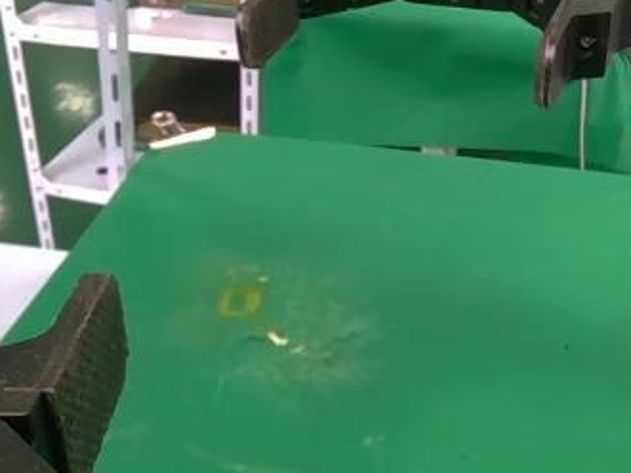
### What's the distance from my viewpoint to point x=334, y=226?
About 76.2 cm.

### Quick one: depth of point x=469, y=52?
134.0 cm.

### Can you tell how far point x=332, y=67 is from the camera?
Close to 139.0 cm.

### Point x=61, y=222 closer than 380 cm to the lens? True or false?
true

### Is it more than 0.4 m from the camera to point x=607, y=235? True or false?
true

